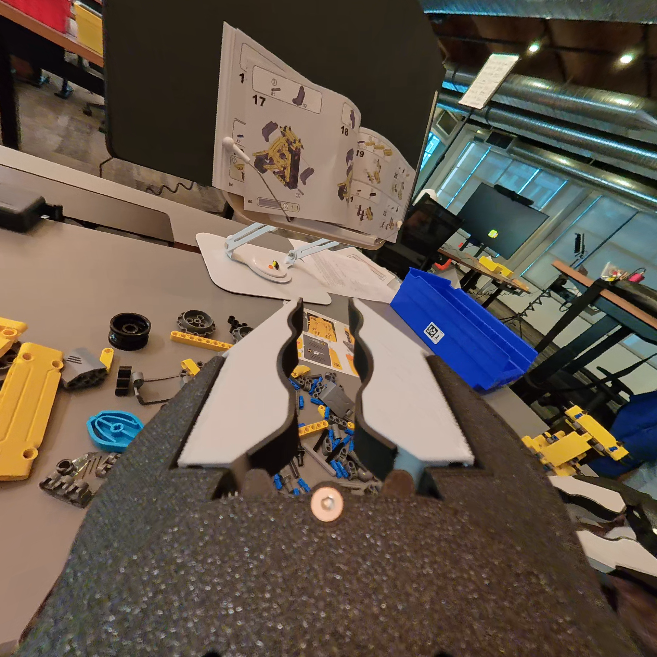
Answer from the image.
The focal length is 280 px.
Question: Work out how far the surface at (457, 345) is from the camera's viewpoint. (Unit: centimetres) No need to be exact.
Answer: Close to 56 cm.

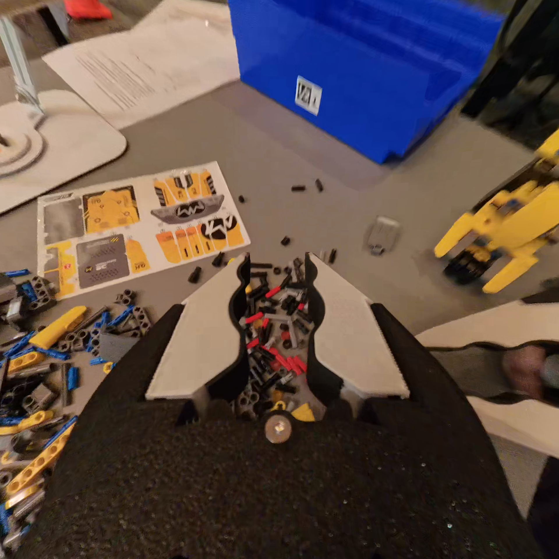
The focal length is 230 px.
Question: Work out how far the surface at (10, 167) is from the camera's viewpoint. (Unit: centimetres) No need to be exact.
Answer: Close to 25 cm.

